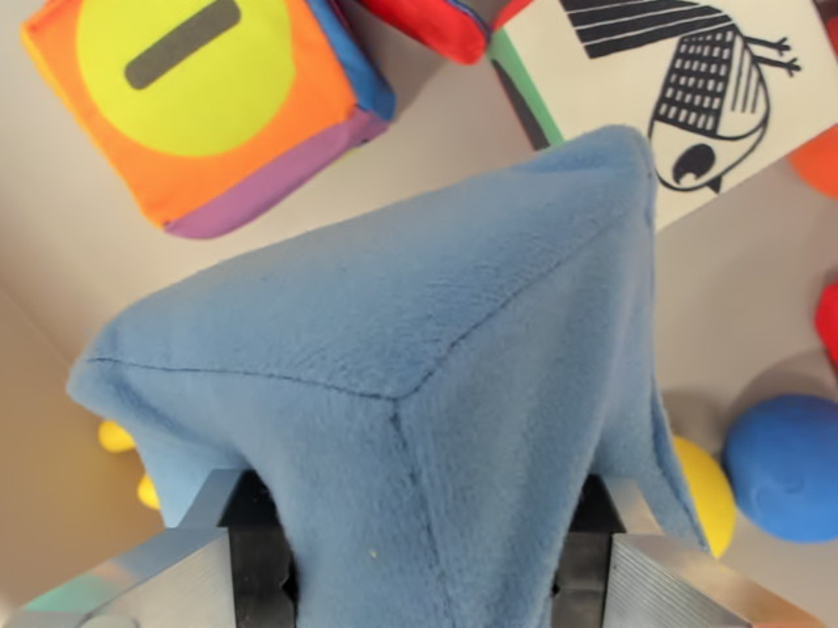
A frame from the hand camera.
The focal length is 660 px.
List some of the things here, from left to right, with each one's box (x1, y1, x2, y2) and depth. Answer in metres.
- colorful fabric cube: [22, 0, 394, 238]; 0.199 m
- yellow plastic toy: [98, 420, 160, 510]; 0.271 m
- yellow ball: [98, 421, 136, 453]; 0.271 m
- red object: [359, 0, 488, 64]; 0.202 m
- yellow ball: [674, 437, 736, 557]; 0.271 m
- blue ball: [724, 395, 838, 543]; 0.265 m

